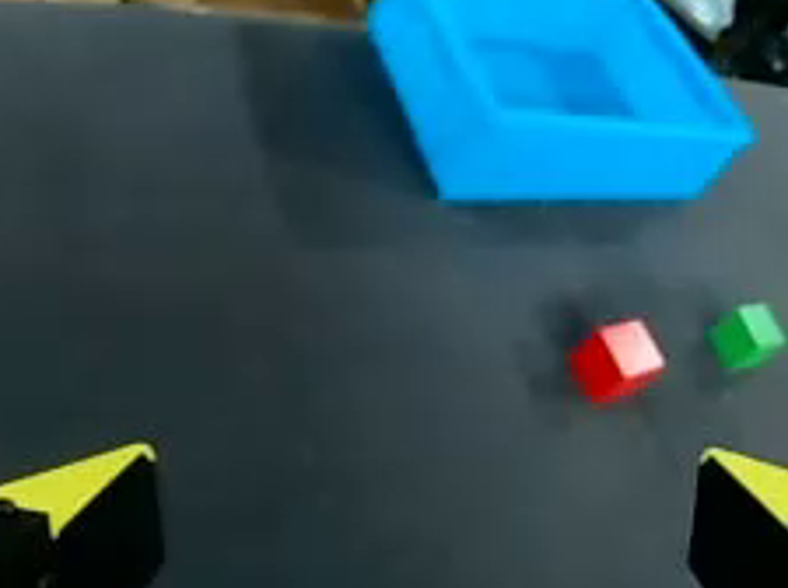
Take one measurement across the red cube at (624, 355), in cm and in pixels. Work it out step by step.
Actual span: about 4.6 cm
Opposite edges: (573, 381), (654, 340)
Apparent span = sqrt((654 - 573)^2 + (381 - 340)^2) = 91 px
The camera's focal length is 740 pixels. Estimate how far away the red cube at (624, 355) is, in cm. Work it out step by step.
Depth = focal length * actual span / apparent span = 740 * 4.6 / 91 = 37.4 cm
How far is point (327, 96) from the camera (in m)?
0.434
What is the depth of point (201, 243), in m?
0.328
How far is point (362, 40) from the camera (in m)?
0.488
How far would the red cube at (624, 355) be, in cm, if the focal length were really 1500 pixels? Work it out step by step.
Depth = focal length * actual span / apparent span = 1500 * 4.6 / 91 = 75.8 cm
